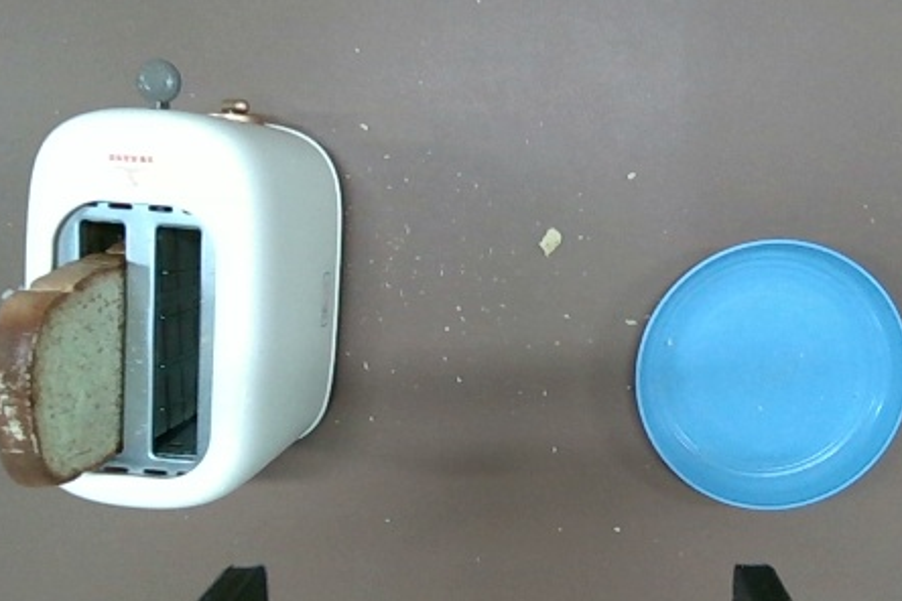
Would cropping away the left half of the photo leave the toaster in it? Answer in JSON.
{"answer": "no"}
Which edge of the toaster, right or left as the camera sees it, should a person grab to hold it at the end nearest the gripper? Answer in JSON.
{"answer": "right"}
